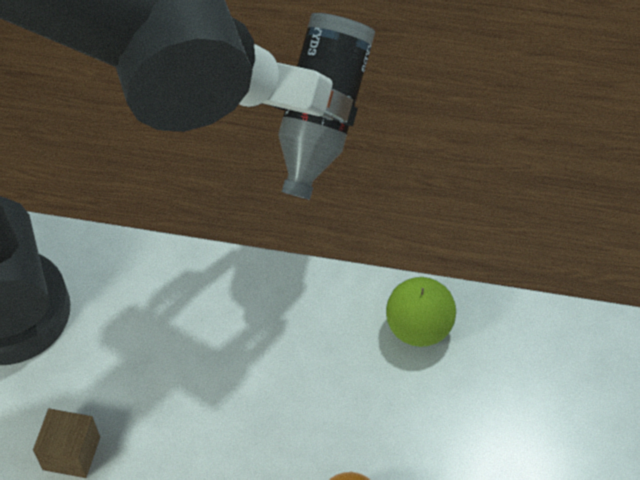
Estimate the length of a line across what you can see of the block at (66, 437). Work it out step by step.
Physical size ≈ 6.4 cm
Edge pixels: (60, 473), (72, 412)
Size in pixels = sqrt((72 - 60)^2 + (473 - 412)^2) = 62 px
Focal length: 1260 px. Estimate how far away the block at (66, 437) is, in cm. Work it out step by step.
Distance from the camera = focal length * physical size / size in pixels = 1260 * 6.4 / 62 = 130.1 cm
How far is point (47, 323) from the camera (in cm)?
135.1
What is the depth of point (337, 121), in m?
1.26
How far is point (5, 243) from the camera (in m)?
1.26
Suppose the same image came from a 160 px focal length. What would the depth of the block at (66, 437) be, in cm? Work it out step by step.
Distance from the camera = focal length * physical size / size in pixels = 160 * 6.4 / 62 = 16.5 cm
